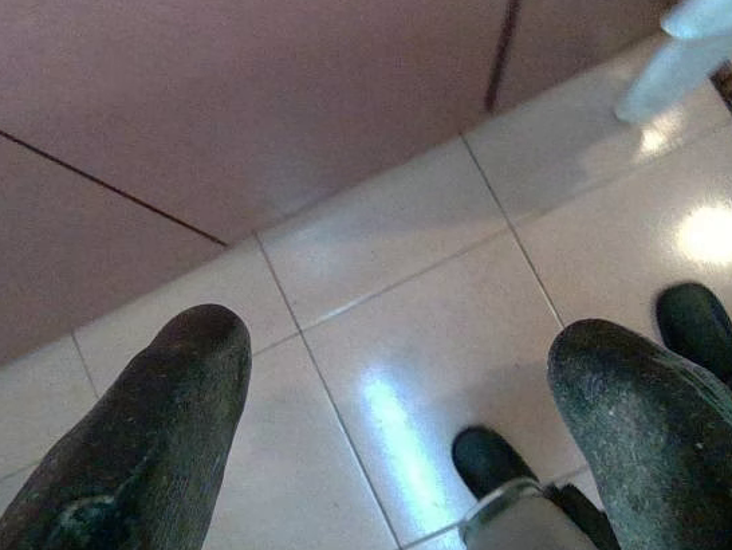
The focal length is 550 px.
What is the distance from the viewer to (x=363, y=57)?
1.397 feet

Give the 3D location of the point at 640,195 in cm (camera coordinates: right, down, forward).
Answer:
(32.9, -9.6, 65.1)

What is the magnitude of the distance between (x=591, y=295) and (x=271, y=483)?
0.46 meters

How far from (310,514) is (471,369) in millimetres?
274

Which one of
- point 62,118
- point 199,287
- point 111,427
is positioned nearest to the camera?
point 111,427

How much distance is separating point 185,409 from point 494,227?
0.63 metres

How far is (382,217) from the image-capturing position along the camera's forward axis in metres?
0.69

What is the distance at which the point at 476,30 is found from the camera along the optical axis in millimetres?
469

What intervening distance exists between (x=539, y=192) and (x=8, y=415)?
0.78m

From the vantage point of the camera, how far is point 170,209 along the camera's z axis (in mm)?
530

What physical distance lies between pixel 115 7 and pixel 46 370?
626 mm

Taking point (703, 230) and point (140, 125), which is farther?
point (703, 230)

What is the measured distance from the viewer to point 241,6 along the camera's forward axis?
31.6cm

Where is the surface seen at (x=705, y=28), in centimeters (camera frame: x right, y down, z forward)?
(28.5, -20.6, 45.9)

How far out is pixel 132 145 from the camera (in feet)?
1.31

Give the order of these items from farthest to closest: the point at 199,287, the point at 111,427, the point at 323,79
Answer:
the point at 199,287
the point at 323,79
the point at 111,427

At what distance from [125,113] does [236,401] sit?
1.065ft

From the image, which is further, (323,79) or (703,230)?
(703,230)

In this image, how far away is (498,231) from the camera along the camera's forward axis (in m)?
0.67

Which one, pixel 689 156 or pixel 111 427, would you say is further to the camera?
pixel 689 156

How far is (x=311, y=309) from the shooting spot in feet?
2.29

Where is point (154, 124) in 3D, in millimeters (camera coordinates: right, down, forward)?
(-150, -107, 386)

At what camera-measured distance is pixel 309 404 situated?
68.8cm
